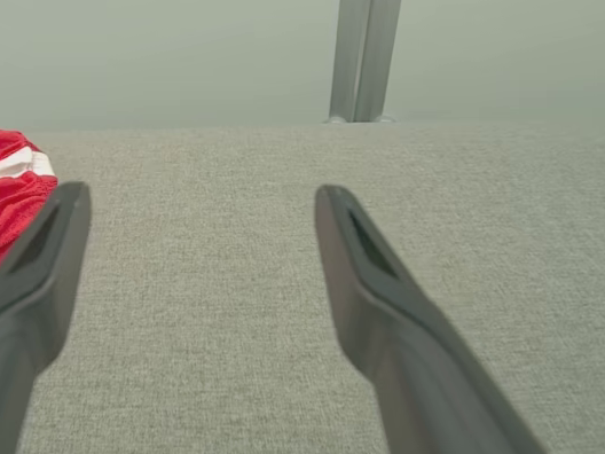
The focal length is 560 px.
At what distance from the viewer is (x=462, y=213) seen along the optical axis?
0.374 meters

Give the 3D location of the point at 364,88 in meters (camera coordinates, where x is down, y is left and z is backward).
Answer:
(-0.193, -0.086, -0.797)

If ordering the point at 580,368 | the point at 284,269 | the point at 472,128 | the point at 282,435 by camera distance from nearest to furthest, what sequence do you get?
the point at 282,435
the point at 580,368
the point at 284,269
the point at 472,128

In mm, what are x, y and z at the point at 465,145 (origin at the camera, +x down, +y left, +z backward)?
(-65, -123, -462)

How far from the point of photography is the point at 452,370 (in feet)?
0.245

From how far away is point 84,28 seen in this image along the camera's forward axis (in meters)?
0.669

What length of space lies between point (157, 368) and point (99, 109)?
0.578m

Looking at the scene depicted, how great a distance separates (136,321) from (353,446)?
0.375 ft

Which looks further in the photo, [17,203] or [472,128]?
[472,128]

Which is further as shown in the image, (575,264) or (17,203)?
(575,264)

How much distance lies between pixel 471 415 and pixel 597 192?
0.384 m

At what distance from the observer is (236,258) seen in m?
0.319

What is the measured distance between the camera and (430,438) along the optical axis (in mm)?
70

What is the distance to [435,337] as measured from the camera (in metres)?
0.079

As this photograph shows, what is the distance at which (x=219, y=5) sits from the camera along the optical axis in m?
0.689

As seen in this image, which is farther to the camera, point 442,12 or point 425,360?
point 442,12

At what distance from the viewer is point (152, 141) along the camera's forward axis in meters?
0.437

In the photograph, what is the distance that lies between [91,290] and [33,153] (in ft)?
0.335

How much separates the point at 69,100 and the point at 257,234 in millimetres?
515

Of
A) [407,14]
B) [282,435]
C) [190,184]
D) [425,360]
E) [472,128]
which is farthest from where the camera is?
[407,14]

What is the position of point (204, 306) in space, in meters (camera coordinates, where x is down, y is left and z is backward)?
(0.041, 0.050, -0.287)

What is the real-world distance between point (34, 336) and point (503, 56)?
82.7cm

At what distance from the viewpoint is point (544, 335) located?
0.974 feet
